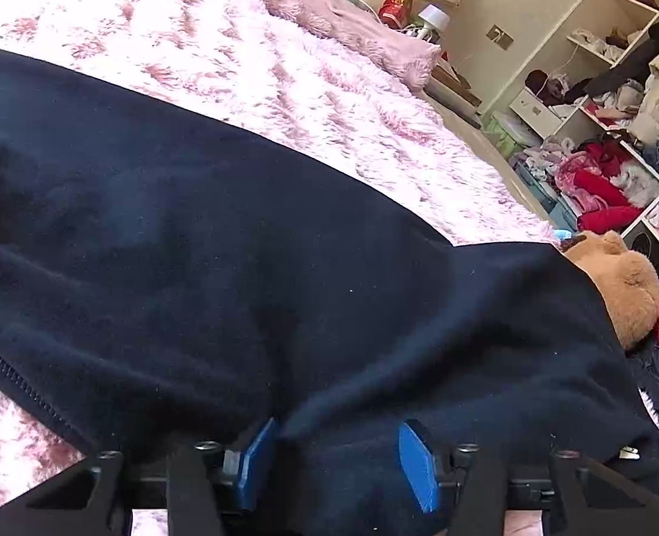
- camera range to point (516,179) (centimeters): 118.3
- closest between point (597,419) and point (104,13): point (597,419)
- depth order point (528,57) vs point (221,290) - farther: point (528,57)
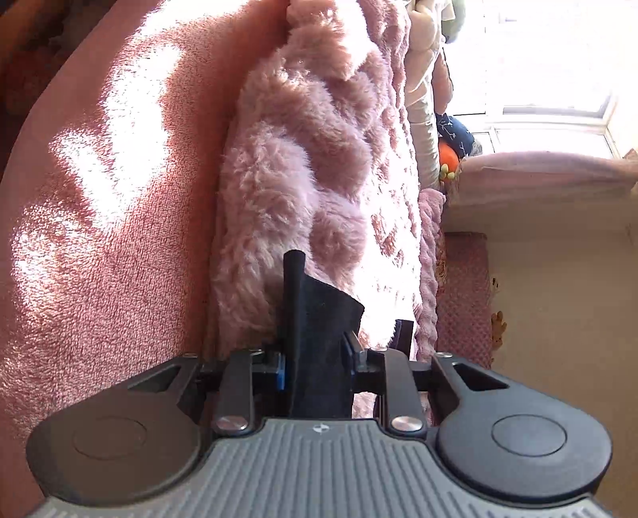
- camera range to point (398,340) (centimeters): 40.9
- closest between point (248,299) and point (498,169): point (248,299)
- depth order point (459,136) vs point (294,227) - farther: point (459,136)
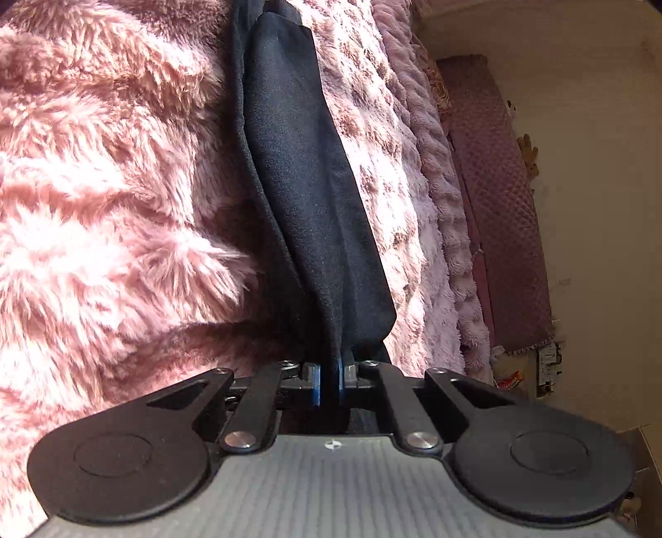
- camera range to point (199,301) (centimeters): 11.7
- closest between point (128,419) and point (229,202): point (128,419)
- depth order point (494,481) vs point (153,123) - farther: point (153,123)
